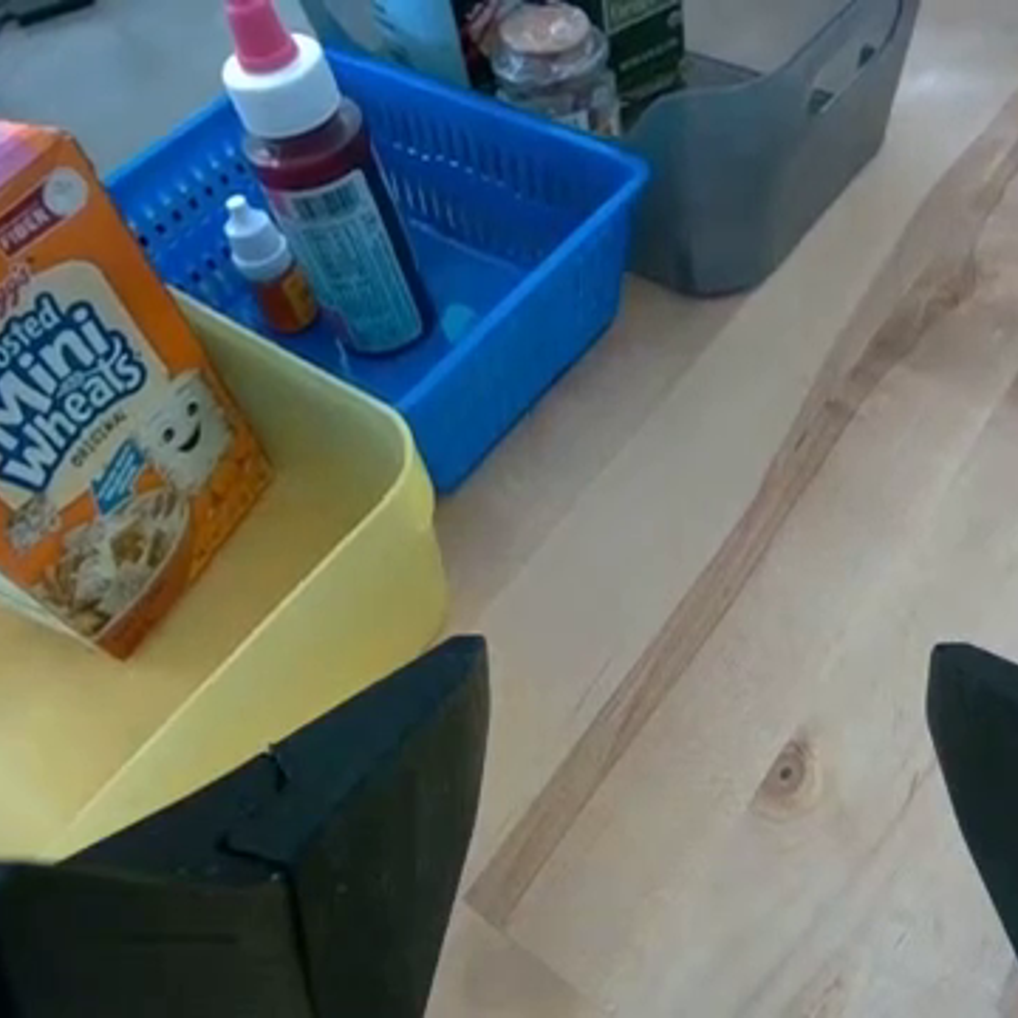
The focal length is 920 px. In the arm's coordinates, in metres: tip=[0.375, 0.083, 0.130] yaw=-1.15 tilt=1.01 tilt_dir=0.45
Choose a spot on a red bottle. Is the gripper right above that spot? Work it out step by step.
Red bottle: pixel (315, 171)
Where the gripper would land: (702, 931)
Offset right in the picture ≈ -0.097 m
Offset up in the picture ≈ 0.177 m
Picture right, in the arm's axes = (cos(yaw), sin(yaw)) = (cos(-1.15), sin(-1.15)) = (0.408, -0.913)
Picture up, in the arm's axes = (-sin(yaw), cos(yaw)) = (0.913, 0.408)
Move = offset right × picture right + offset up × picture up = -0.097 × (0.408, -0.913) + 0.177 × (0.913, 0.408) = (0.122, 0.161) m
New position = tip + move = (0.375, 0.083) + (0.122, 0.161) = (0.497, 0.244) m
Distance to move = √(0.122² + 0.161²) = 0.202 m
Lined up (within 0.02 m)? 0.202 ≥ 0.02, so no
